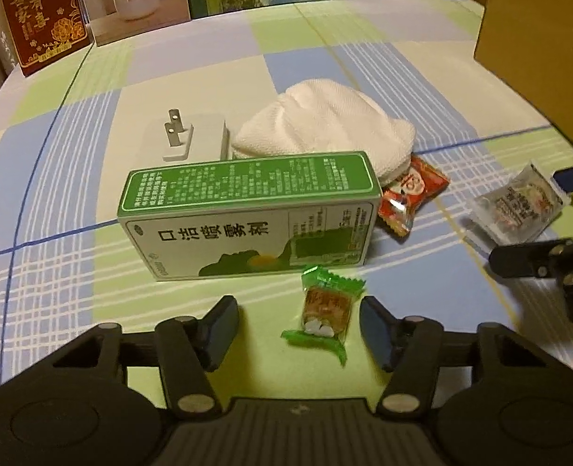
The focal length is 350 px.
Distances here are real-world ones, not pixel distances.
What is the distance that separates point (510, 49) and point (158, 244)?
360mm

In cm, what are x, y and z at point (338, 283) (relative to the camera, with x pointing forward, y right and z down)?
(16.5, 2.5, 2.4)

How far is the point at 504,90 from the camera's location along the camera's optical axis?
0.943 ft

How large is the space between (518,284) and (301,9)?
415mm

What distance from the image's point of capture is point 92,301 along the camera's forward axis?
17.2cm

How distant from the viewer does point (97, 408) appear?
0.179ft

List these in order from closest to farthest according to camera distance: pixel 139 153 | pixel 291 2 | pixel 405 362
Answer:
1. pixel 405 362
2. pixel 139 153
3. pixel 291 2

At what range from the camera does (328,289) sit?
0.520 feet

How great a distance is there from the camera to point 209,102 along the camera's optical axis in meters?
0.272

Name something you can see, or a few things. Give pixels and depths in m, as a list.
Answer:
- green-wrapped candy [324, 312]: 0.153 m
- white plug adapter [188, 138]: 0.198 m
- bench [73, 212]: 0.208 m
- green box [247, 216]: 0.145 m
- white folded cloth [327, 127]: 0.187 m

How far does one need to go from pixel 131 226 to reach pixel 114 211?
7.8 centimetres

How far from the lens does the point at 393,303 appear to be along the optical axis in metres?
0.169

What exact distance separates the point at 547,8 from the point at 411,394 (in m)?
0.338

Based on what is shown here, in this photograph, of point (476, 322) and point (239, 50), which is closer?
point (476, 322)

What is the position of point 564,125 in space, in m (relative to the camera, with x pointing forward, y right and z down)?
(0.242, 0.260, -0.098)

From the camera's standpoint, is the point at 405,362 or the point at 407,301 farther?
the point at 407,301

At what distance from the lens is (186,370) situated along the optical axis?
0.075 metres

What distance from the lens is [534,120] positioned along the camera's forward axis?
260 millimetres
